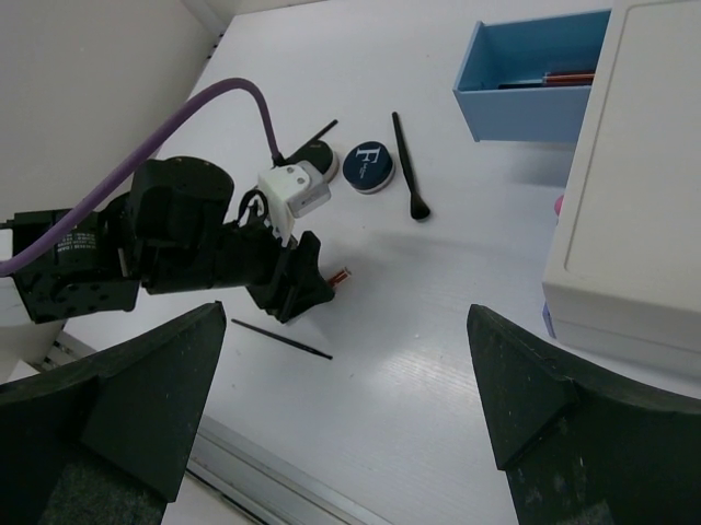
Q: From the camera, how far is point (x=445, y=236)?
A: Looks like 47.5 centimetres.
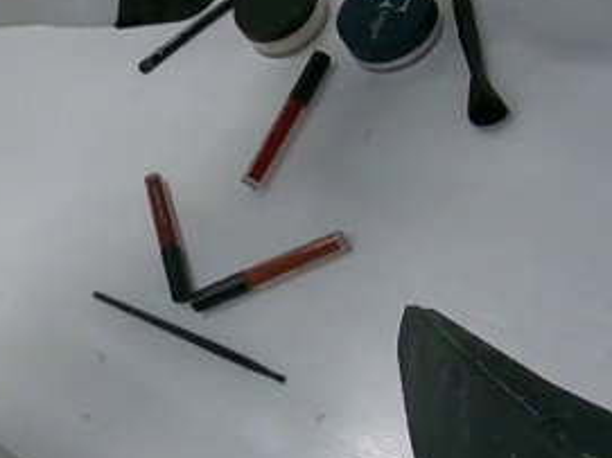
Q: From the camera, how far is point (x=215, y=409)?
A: Looks like 51.6 centimetres.
